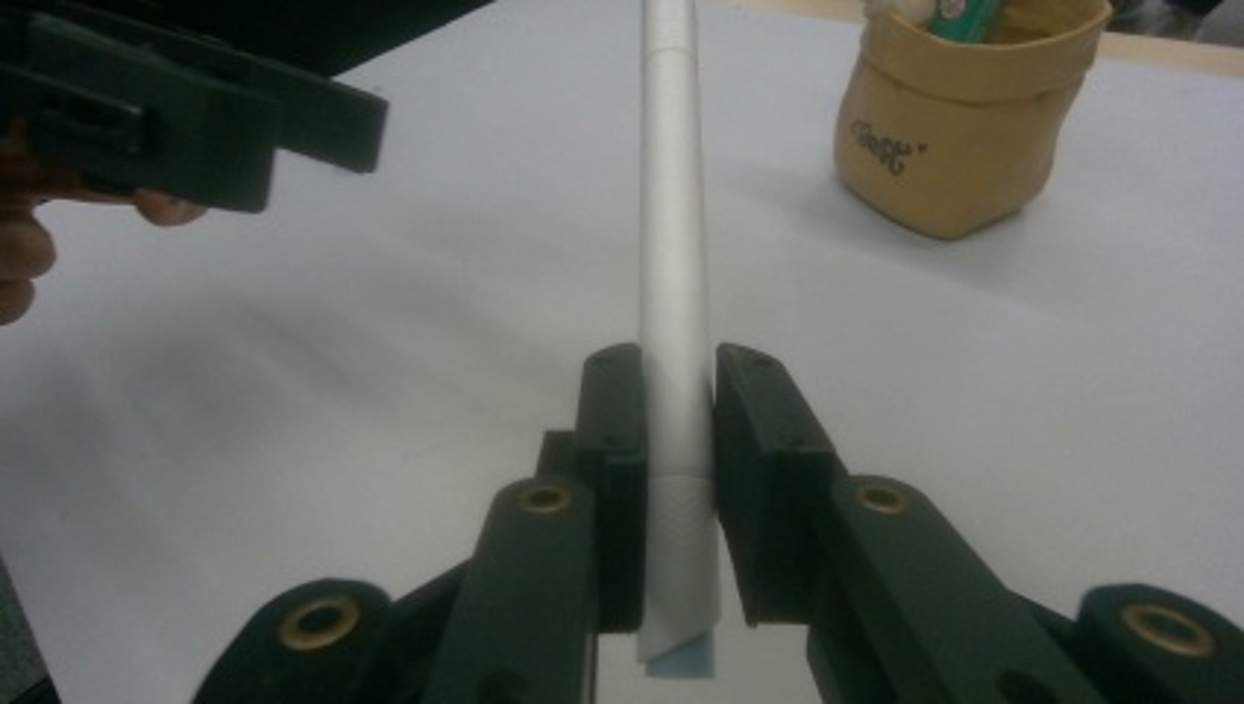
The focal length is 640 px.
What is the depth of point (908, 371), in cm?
21.4
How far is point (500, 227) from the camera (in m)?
0.299
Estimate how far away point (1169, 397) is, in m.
0.195
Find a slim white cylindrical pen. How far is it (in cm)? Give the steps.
Position in the image: (673, 221)
Edge pixels: (640, 338), (707, 338)
Span in pixels = 707 − 640 = 67 px
True span ≈ 1.0 cm
Depth = focal length × true span ÷ span in pixels = 640 × 1.0 ÷ 67 = 9.6 cm
